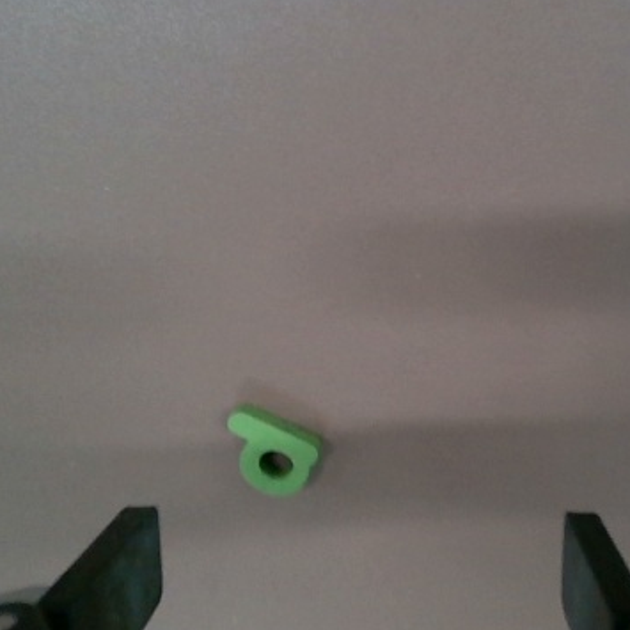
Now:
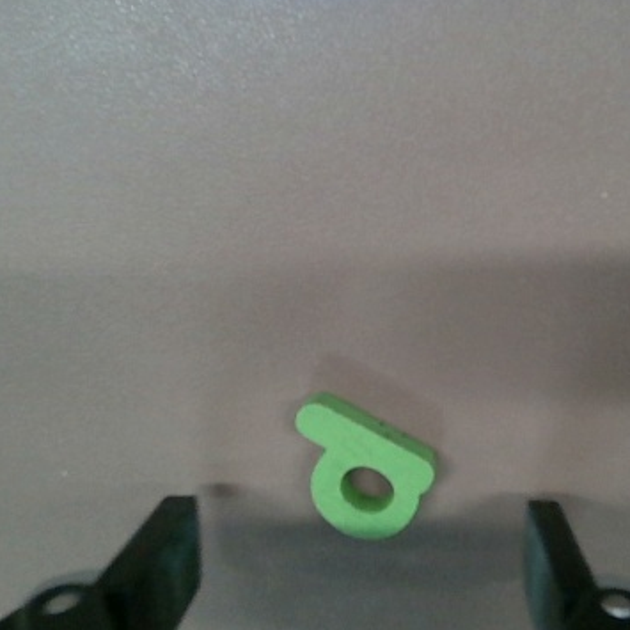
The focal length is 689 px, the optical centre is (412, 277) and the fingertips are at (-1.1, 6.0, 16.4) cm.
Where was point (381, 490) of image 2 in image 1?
[285, 464]
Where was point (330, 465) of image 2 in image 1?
[251, 451]
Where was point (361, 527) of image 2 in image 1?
[273, 489]
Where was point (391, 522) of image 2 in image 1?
[292, 485]
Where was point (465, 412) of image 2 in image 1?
[338, 412]
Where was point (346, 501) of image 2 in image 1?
[263, 473]
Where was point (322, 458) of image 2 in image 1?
[245, 447]
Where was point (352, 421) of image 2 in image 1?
[264, 423]
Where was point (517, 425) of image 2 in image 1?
[374, 410]
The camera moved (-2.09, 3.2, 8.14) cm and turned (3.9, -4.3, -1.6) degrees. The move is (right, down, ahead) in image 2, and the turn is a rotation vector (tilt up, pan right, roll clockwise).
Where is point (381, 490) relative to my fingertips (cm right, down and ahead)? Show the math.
In image 1: (285, 464)
Lens distortion: small
Without the rotation = (285, 464) rotated by (-3.9, 4.3, 1.6) degrees = (330, 510)
Parallax in x = 330 - 381 = -51 px
Pixels from centre = 330 - 412 = -82 px
Depth = (focal length · move right - pixels from centre · move ahead) / parallax = (689 · (-2.09) - (-82) · 8.14) / (-51) = (-1440.01 - (-667.48)) / (-51) = -772.53 / (-51) = 15.1 cm
Right of the camera = (x - centre x) · depth / focal length = (381 - 412) · 15.1 / 689 = -0.7 cm
Down from the camera = (y - centre y) · depth / focal length = (490 - 277) · 15.1 / 689 = 4.7 cm
From the fingertips = (right, down, depth) - fingertips = (-0.7, 4.7, 15.1) - (-1.1, 6.0, 16.4) = (0.4, -1.3, -1.3) cm
Would the fingertips close on that exact spot? maybe
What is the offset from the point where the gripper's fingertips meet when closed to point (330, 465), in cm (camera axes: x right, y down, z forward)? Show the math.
In image 1: (251, 451)
Lens distortion: small
Without the rotation = (251, 451) rotated by (-3.9, 4.3, 1.6) degrees = (297, 495)
Parallax in x = 297 - 330 = -33 px
Pixels from centre = 297 - 412 = -115 px
Depth = (focal length · move right - pixels from centre · move ahead) / parallax = (689 · (-2.09) - (-115) · 8.14) / (-33) = (-1440.01 - (-936.1)) / (-33) = -503.91 / (-33) = 15.3 cm
Right of the camera = (x - centre x) · depth / focal length = (330 - 412) · 15.3 / 689 = -1.8 cm
Down from the camera = (y - centre y) · depth / focal length = (465 - 277) · 15.3 / 689 = 4.2 cm
From the fingertips = (right, down, depth) - fingertips = (-1.8, 4.2, 15.3) - (-1.1, 6.0, 16.4) = (-0.7, -1.8, -1.1) cm
Would the fingertips close on that exact spot? no
